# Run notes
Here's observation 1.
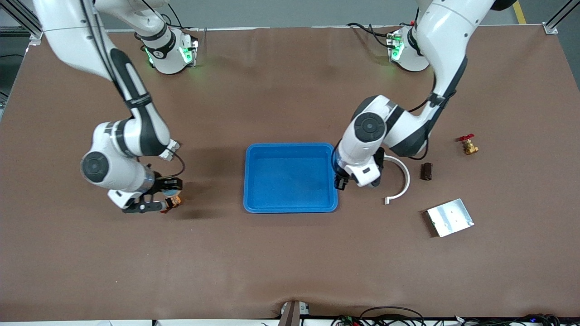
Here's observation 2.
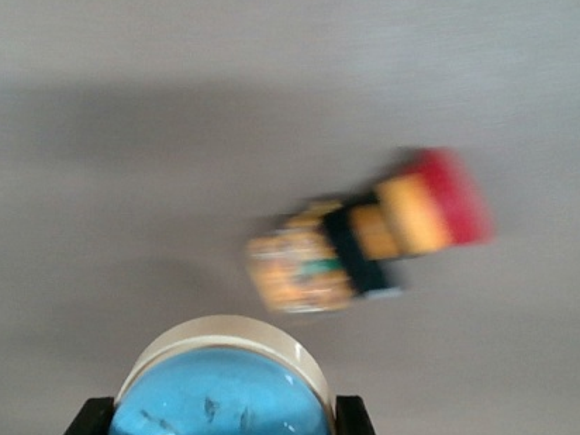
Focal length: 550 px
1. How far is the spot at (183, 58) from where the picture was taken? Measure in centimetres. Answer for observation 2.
21 centimeters
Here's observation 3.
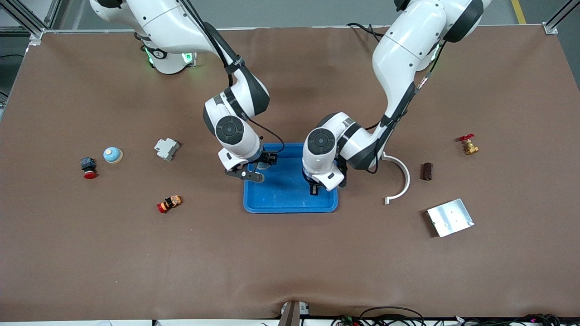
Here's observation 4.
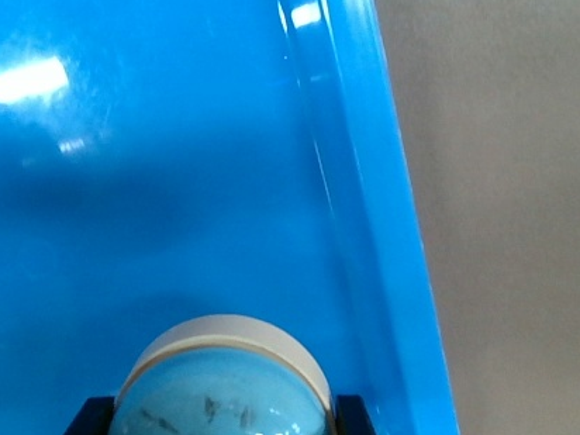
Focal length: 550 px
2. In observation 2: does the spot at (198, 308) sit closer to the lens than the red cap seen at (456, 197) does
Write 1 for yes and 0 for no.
0
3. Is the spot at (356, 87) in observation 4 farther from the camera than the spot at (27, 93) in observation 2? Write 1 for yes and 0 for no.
0
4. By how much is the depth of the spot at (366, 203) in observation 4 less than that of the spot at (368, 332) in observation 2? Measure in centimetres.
7 centimeters
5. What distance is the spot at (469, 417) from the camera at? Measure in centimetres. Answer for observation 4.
22 centimeters
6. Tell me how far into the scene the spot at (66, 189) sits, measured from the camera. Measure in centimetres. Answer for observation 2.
22 centimeters
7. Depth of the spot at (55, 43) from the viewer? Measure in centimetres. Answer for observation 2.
21 centimeters
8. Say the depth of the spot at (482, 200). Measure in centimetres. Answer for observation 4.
20 centimeters
